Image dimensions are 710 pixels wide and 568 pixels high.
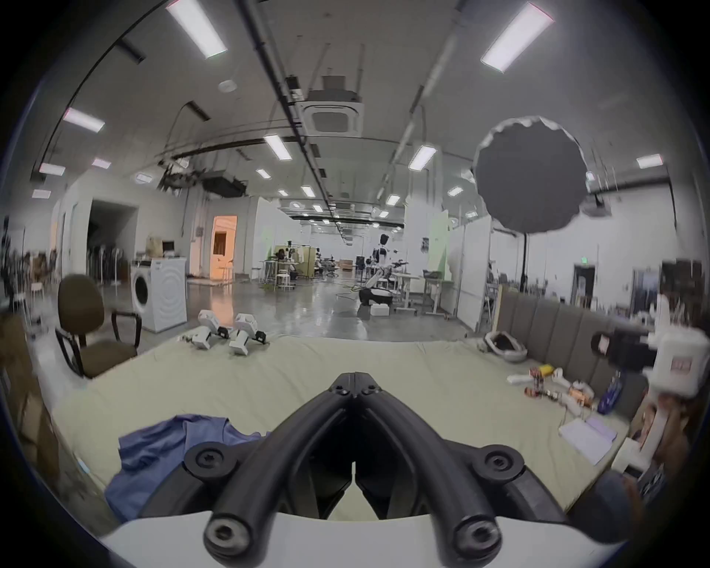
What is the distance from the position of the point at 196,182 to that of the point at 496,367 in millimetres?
8797

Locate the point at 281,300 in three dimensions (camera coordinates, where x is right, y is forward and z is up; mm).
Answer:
(-1622, 4489, -332)

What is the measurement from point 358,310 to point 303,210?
531.8 cm

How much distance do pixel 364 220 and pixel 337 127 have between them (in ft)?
15.390

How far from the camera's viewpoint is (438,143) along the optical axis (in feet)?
17.997

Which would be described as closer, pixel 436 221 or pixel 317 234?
pixel 436 221

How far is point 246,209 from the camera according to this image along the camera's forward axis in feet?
21.391

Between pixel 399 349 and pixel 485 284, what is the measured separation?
2303 mm

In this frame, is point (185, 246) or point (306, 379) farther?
point (185, 246)

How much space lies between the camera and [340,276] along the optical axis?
7.350 metres

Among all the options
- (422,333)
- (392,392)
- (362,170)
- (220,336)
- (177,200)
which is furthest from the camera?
(362,170)

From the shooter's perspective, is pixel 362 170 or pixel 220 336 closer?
pixel 220 336

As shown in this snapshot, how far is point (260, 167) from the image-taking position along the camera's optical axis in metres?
6.647

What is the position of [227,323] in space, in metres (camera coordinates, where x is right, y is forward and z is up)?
(-1.840, 2.654, -0.547)

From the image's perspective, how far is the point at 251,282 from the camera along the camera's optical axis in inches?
254.62

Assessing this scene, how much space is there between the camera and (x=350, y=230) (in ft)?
24.786

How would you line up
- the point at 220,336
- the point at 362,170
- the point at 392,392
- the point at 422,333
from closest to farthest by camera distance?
the point at 392,392 → the point at 220,336 → the point at 422,333 → the point at 362,170

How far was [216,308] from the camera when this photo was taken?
326.8 centimetres

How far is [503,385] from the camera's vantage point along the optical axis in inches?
26.10

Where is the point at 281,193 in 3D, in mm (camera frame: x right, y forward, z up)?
(-2898, 7489, 3638)

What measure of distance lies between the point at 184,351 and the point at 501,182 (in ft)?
6.600

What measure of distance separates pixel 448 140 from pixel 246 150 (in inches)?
265.56

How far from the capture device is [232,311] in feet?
10.596
